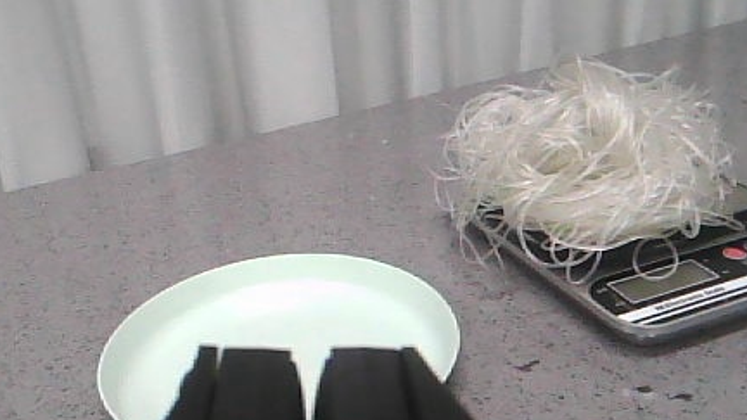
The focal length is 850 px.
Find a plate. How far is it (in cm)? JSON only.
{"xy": [301, 303], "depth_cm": 49.8}
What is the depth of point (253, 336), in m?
0.474
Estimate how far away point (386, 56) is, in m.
0.864
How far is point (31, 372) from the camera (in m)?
0.470
